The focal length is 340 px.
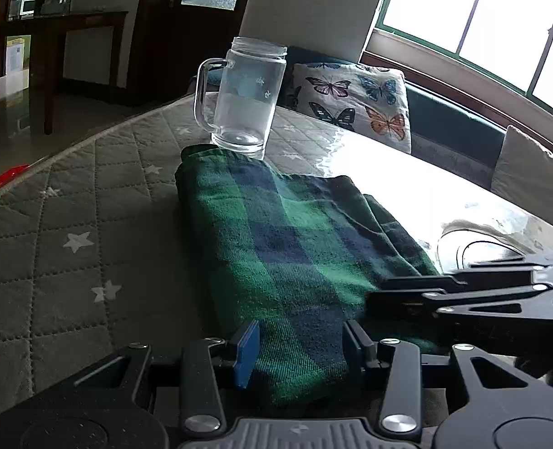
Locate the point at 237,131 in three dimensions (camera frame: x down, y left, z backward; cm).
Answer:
(-12.4, 5.3, -43.9)

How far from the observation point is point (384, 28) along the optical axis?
2231mm

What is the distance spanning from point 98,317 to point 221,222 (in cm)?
10.5

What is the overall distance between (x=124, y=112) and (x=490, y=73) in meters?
2.890

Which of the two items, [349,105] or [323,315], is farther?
[349,105]

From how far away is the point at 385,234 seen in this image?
11.21 inches

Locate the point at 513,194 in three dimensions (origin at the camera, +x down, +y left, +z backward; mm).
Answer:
(-194, -1341, -1578)

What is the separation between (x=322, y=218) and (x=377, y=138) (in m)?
1.393

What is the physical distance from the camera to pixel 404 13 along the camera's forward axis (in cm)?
212.7

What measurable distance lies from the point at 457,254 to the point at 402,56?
2346mm

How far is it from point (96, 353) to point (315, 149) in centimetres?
43.9

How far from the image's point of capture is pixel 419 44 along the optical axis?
83.31 inches

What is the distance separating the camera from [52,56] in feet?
5.951

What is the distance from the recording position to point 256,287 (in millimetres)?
189

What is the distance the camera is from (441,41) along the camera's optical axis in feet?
7.030

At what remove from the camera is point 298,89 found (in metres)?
1.615

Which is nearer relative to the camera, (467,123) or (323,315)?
(323,315)

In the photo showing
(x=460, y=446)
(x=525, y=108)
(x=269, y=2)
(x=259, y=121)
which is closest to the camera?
(x=460, y=446)

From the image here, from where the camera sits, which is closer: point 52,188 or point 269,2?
point 52,188

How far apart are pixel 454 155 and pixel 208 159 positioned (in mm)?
1849

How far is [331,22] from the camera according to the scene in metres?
1.747

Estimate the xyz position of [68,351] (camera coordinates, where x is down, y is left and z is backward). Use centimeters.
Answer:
(7.3, 12.6, -16.5)

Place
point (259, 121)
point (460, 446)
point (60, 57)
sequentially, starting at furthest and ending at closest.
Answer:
point (60, 57)
point (259, 121)
point (460, 446)
